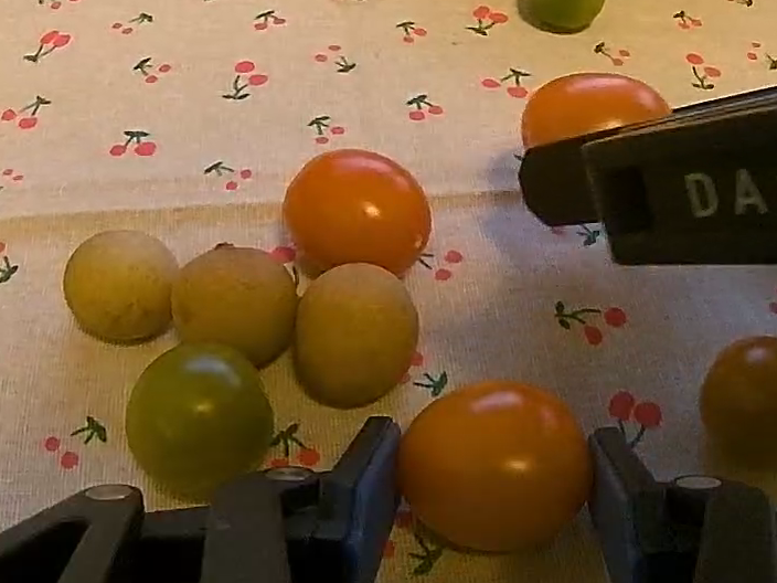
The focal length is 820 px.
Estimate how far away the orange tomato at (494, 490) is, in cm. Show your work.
Real size ≈ 3.0 cm
Opposite edges: (494, 380), (494, 554)
Apparent size = 554 - 380 = 174 px
Distance from the camera = focal length × real size / apparent size = 820 × 3.0 / 174 = 14.1 cm
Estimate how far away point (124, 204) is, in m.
0.204
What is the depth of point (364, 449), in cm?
12.7
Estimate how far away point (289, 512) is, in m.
0.104
